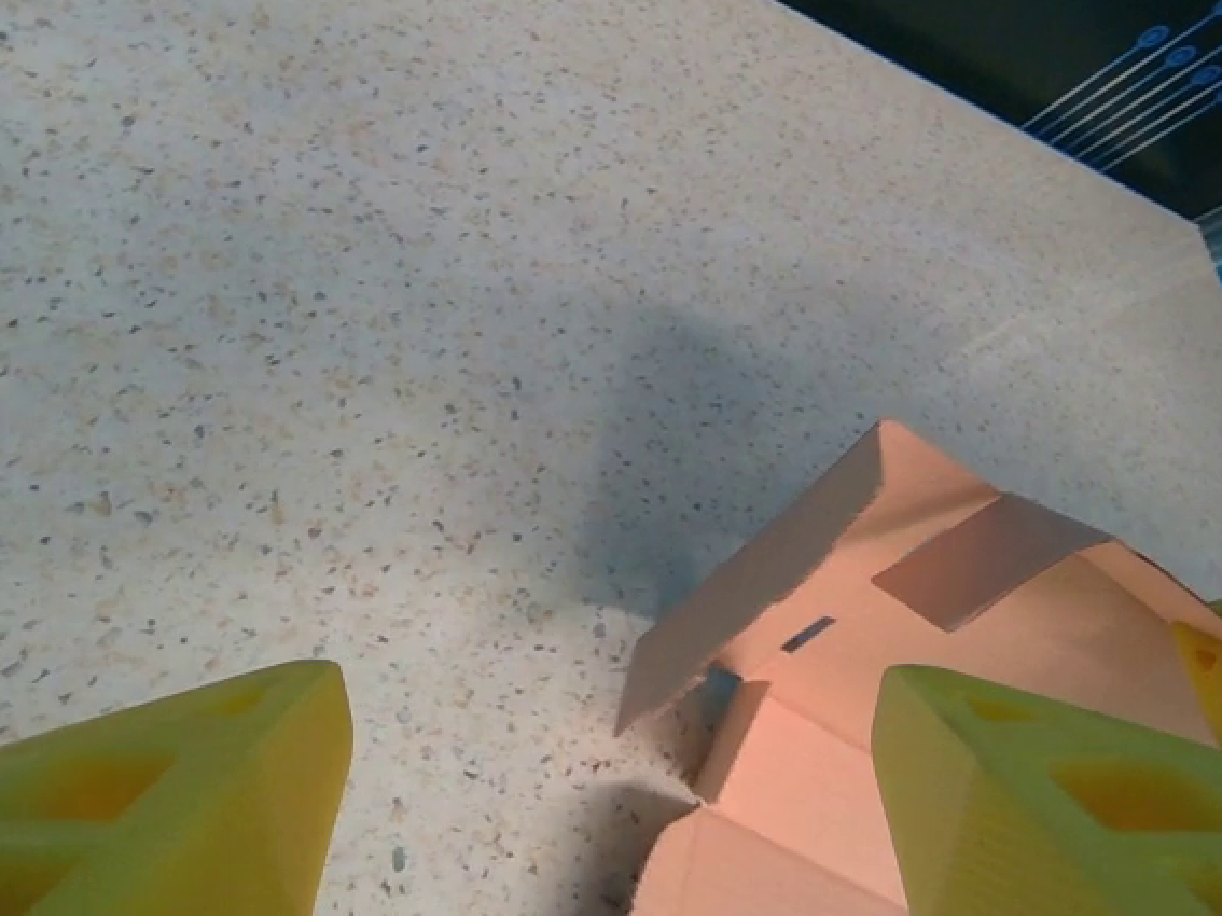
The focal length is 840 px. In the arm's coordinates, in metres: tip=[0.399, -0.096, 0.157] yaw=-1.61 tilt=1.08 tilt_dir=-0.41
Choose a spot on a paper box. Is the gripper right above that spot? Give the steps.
Paper box: pixel (904, 561)
Spot straight below the gripper: (282, 776)
Offset right in the image ≈ 0.131 m
Offset up in the image ≈ 0.054 m
Image right, in the arm's axes = (cos(yaw), sin(yaw)) = (cos(-1.61), sin(-1.61)) = (-0.039, -0.999)
Image up, in the arm's axes = (-sin(yaw), cos(yaw)) = (0.999, -0.039)
Move = offset right · image right + offset up · image up = 0.131 · (-0.039, -0.999) + 0.054 · (0.999, -0.039) = (0.049, -0.133) m
Target = tip + move = (0.399, -0.096) + (0.049, -0.133) = (0.448, -0.229) m
Length of the move = √(0.049² + (-0.133)²) = 0.142 m
Lined up (within 0.02 m)? 0.142 ≥ 0.02, so no
